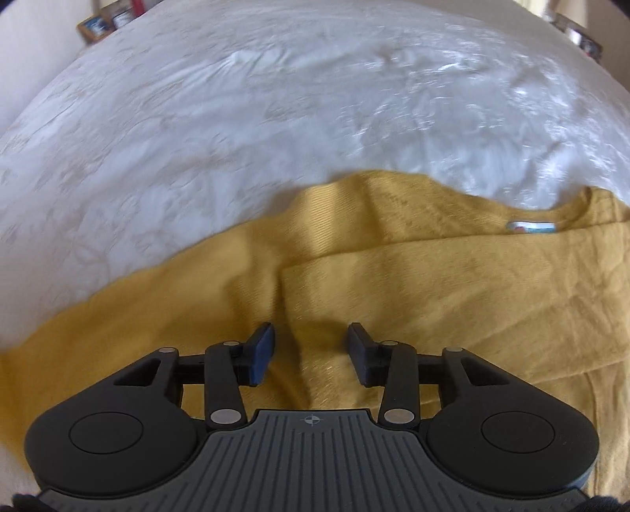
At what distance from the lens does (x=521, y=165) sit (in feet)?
0.674

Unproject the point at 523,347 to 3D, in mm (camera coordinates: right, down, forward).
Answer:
(125, 50, 138)

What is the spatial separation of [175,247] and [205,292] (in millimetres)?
40

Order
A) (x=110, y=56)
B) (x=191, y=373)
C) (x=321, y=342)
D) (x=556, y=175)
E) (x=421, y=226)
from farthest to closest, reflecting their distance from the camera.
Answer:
(x=110, y=56) → (x=556, y=175) → (x=421, y=226) → (x=321, y=342) → (x=191, y=373)

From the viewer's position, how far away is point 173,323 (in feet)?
0.495

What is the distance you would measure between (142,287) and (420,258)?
6.62 inches

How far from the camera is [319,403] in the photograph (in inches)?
5.08

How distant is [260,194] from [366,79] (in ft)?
0.628

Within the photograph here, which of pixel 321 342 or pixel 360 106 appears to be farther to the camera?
pixel 360 106

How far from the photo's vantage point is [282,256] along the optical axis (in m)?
0.167

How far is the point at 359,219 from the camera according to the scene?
177mm

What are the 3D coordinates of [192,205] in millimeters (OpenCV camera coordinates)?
(-83, -41, 187)

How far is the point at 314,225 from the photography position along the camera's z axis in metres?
0.172

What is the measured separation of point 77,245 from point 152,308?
0.333 ft

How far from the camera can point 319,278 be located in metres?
0.158

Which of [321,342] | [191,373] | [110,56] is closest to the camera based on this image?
[191,373]

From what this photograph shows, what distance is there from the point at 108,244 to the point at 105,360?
0.277 ft

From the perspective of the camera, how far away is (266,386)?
137 mm

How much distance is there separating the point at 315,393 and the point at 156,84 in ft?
1.273

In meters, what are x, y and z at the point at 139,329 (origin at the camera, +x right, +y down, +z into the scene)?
(-0.101, 0.038, 0.147)

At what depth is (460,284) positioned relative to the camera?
0.157 meters

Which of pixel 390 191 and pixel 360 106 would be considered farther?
pixel 360 106

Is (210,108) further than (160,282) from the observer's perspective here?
Yes
